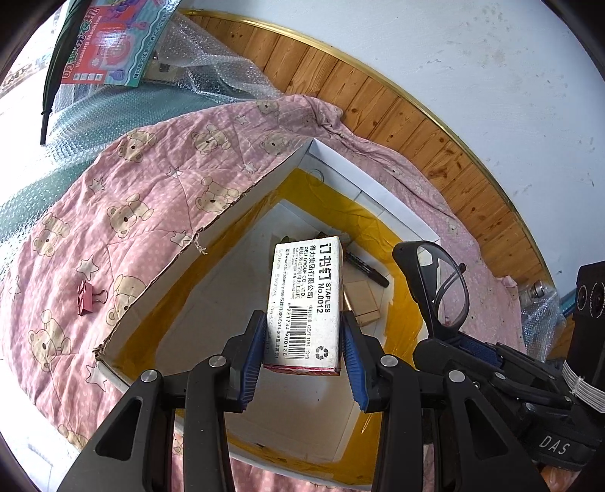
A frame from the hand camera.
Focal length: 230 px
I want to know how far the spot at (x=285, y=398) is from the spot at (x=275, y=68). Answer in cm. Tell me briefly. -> About 75.4 centimeters.
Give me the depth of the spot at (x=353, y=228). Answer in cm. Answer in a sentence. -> I'd say 33.8 centimeters.
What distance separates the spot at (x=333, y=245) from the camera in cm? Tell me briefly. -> Estimated at 12.3 centimeters.
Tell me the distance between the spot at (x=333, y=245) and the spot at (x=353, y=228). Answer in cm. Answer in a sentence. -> They're about 22.5 centimeters apart.
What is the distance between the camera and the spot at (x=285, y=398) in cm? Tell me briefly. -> Roughly 20.3 centimeters from the viewpoint.
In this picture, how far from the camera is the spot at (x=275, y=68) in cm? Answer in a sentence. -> I'd estimate 53.2 centimeters.
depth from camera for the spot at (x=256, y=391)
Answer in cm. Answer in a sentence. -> It's about 19.7 centimeters away.
